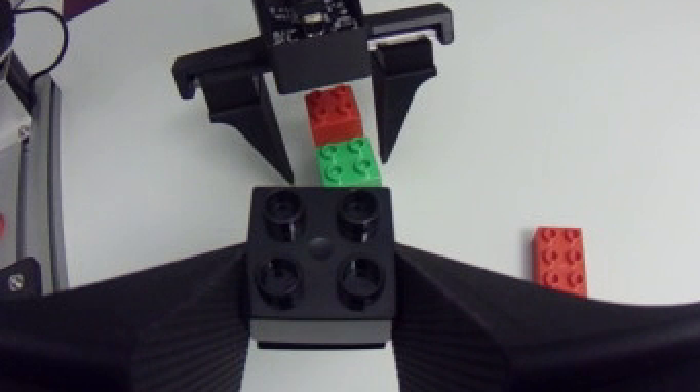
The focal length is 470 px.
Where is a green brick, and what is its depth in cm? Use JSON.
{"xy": [347, 163], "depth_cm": 27.7}
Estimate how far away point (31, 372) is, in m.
0.039
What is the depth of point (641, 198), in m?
0.289
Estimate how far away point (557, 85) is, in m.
0.382
